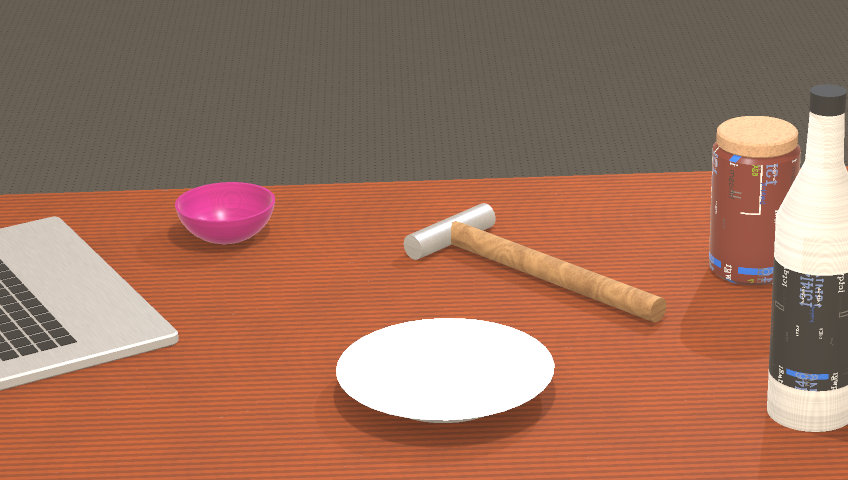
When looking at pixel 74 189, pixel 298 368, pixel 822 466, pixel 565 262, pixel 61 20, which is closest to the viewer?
pixel 822 466

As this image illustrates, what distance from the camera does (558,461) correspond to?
1823mm

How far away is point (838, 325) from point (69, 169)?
2816mm

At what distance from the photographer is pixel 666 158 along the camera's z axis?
4383 millimetres

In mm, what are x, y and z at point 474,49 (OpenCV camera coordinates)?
(118, -447, 5024)

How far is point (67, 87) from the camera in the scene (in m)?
4.857

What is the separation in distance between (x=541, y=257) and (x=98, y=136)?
2578mm

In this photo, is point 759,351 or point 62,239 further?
point 62,239

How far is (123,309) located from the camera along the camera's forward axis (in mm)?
2085

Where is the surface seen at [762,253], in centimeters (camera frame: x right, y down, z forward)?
(33.3, 1.3, 210.5)

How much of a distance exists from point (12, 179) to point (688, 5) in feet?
5.930

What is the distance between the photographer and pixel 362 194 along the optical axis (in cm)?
236.1

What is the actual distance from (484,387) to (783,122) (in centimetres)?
42.7

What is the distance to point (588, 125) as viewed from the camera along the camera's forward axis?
456.2 centimetres

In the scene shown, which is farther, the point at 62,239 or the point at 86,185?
the point at 86,185

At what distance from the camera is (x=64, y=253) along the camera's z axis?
2.208m

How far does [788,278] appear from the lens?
1.813 meters
